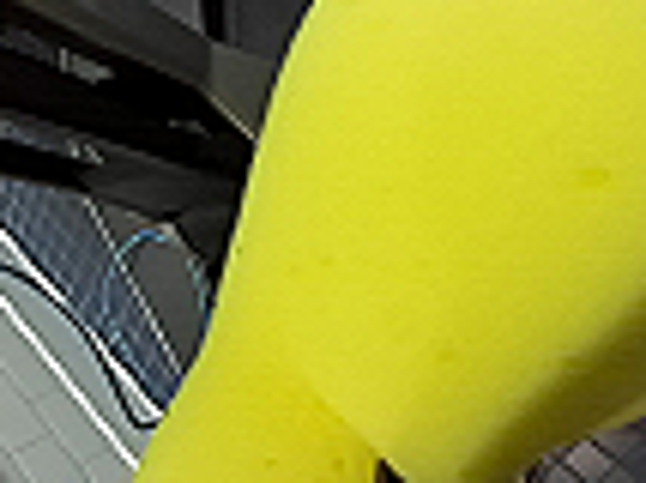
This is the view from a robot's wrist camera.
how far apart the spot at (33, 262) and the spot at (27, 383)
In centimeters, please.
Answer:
~33.0 centimeters
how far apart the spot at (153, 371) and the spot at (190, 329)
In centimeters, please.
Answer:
~59.6 centimeters
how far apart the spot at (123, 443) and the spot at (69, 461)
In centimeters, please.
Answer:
~9.7 centimeters
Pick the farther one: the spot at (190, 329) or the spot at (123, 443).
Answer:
The spot at (123, 443)
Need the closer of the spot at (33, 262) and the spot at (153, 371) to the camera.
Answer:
The spot at (153, 371)
